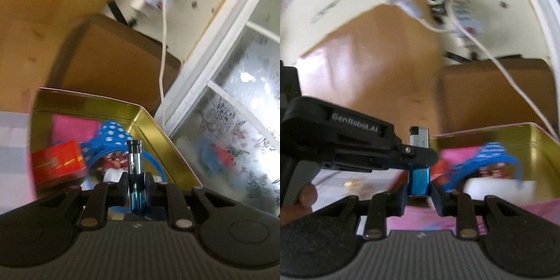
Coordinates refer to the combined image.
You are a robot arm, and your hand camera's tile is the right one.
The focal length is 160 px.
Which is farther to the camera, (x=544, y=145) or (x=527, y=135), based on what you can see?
(x=527, y=135)

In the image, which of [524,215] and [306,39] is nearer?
[524,215]

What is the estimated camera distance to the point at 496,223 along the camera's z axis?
2.30 inches

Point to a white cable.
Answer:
(511,81)

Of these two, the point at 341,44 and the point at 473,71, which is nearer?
the point at 473,71

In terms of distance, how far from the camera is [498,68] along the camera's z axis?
1.145 feet

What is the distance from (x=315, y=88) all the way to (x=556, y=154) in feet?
2.614

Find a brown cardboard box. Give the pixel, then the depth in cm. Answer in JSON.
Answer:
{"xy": [492, 95], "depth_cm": 37.8}

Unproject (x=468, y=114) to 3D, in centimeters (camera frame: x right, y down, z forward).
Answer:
(13.2, -7.0, 41.8)

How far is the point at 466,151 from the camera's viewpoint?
361mm

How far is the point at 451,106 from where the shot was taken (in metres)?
0.423

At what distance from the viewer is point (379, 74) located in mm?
445

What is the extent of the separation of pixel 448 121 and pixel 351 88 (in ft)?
1.101

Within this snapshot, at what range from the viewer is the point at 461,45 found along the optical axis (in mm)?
350

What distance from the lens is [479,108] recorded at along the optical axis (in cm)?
40.3

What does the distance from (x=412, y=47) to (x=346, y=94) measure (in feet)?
0.897

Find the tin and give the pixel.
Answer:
[546,204]

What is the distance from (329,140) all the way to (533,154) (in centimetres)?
44.3

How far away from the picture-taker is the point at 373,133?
0.296 ft

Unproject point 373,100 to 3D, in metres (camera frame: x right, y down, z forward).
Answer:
(-0.148, -0.127, 0.485)
